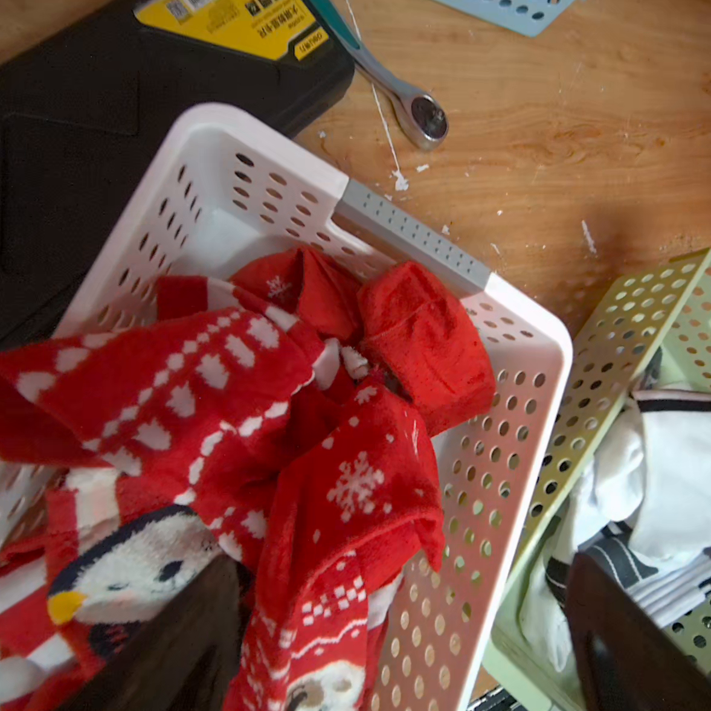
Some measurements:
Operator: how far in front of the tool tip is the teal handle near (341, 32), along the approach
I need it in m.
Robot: 0.245 meters forward.
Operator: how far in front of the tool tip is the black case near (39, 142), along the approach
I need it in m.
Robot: 0.137 meters forward.
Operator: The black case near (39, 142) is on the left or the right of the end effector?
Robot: Left, judging by the image.
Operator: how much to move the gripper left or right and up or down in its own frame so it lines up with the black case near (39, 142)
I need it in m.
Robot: It's 0.161 meters left and 0.081 meters up.
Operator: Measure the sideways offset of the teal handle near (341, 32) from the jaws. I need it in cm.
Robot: Maybe 3.6 centimeters left.
